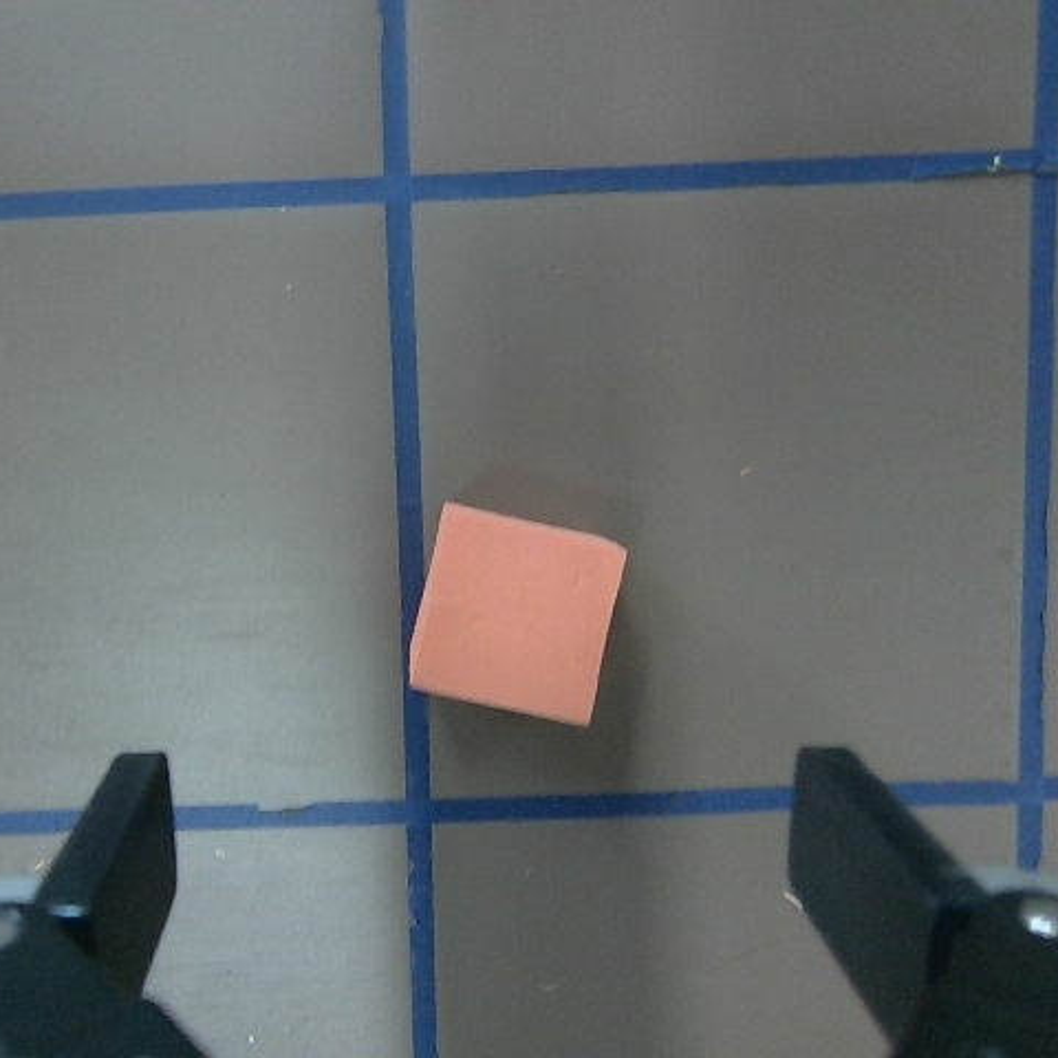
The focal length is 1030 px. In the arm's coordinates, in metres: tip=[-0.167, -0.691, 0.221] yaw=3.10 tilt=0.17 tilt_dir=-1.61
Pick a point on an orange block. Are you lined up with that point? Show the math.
Orange block: at (523, 594)
Where the gripper would land: (454, 619)
Gap right in the picture ≈ 0.023 m
Gap up in the picture ≈ 0.008 m
Picture right, in the arm's axes = (cos(yaw), sin(yaw)) = (cos(3.10), sin(3.10)) = (-0.999, 0.042)
Picture up, in the arm's axes = (-sin(yaw), cos(yaw)) = (-0.042, -0.999)
Move = gap right × picture right + gap up × picture up = 0.023 × (-0.999, 0.042) + 0.008 × (-0.042, -0.999) = (-0.023, -0.007) m
New position = tip + move = (-0.167, -0.691) + (-0.023, -0.007) = (-0.190, -0.698) m
Length of the move = √((-0.023)² + (-0.007)²) = 0.024 m
Lined up (within 0.02 m)? 0.024 ≥ 0.02, so no
